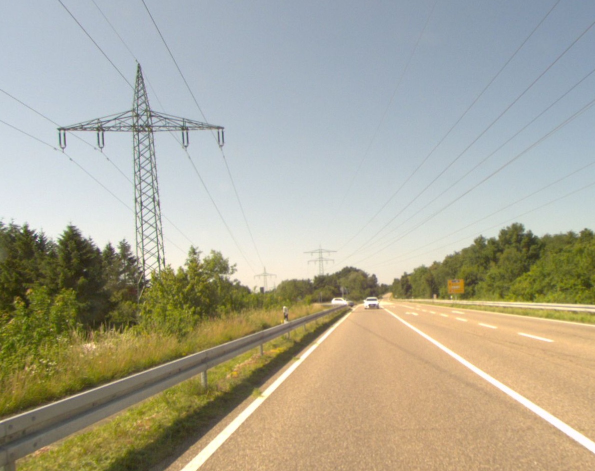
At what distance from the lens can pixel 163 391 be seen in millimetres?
5819

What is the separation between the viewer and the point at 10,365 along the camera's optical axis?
9621 millimetres

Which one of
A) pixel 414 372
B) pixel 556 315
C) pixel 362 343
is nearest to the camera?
pixel 414 372

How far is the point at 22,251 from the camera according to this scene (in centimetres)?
5950

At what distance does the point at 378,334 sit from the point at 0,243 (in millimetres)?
59299

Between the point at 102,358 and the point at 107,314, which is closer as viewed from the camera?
the point at 102,358

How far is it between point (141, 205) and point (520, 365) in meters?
42.8

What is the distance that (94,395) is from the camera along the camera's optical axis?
9.87m

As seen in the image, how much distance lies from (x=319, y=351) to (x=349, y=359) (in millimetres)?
2178

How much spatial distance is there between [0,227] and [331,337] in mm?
60742

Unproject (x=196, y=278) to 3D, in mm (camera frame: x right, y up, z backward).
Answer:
(-5394, -2496, -26343)

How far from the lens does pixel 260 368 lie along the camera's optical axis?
10.2 meters

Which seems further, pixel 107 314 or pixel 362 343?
pixel 107 314

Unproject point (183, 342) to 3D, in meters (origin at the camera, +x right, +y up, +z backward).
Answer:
(-4.01, -3.96, -17.01)

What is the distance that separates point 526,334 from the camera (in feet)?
53.8

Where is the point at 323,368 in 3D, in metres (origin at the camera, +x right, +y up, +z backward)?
(0.66, -3.08, -10.28)

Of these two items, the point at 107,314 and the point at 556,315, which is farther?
the point at 107,314

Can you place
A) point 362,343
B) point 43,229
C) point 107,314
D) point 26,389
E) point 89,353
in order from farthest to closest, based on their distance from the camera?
point 43,229 > point 107,314 > point 362,343 > point 89,353 > point 26,389

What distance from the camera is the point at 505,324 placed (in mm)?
22000

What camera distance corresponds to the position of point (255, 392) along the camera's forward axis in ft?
26.1

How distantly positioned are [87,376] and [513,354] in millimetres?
10183

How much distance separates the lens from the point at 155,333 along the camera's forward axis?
17.1 metres

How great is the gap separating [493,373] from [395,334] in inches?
394
